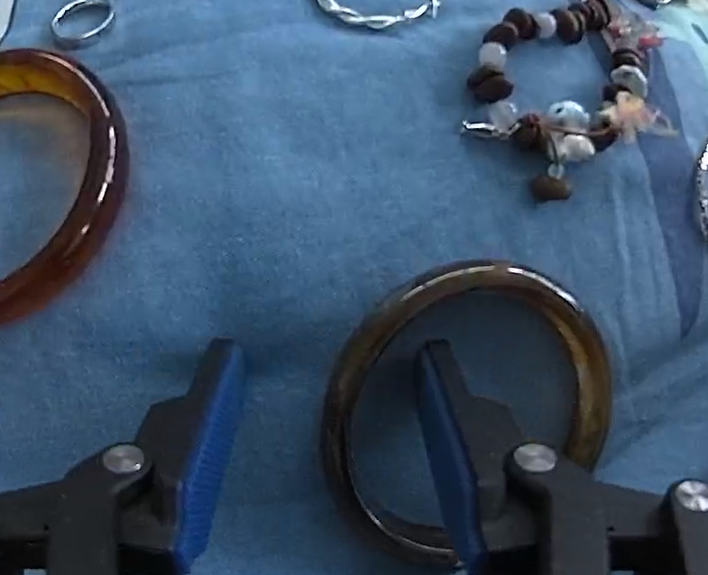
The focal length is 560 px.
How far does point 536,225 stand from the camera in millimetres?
136

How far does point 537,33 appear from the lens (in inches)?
5.68

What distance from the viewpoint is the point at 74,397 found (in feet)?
0.358

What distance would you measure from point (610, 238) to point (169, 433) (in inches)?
4.70

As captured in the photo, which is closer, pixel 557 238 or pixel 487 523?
pixel 487 523

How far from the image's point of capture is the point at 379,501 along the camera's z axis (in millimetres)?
119

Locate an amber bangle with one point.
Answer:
(1, 187)

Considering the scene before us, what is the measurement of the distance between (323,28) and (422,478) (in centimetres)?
12.0

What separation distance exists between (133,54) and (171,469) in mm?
111

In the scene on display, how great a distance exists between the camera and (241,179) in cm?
12.6

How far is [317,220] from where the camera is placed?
0.416ft

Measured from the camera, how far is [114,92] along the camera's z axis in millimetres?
129

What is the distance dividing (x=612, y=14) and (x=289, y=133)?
12.0 centimetres

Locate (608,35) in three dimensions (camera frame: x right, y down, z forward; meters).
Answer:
(0.086, -0.080, 0.156)

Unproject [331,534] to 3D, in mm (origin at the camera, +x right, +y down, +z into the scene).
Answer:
(-4, 55, 113)

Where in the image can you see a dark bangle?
(593, 360)

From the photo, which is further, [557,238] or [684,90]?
[684,90]

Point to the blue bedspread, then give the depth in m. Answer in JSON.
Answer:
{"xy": [267, 177], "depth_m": 0.127}

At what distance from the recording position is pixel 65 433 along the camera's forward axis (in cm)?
10.6

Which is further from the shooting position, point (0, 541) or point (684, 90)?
point (684, 90)
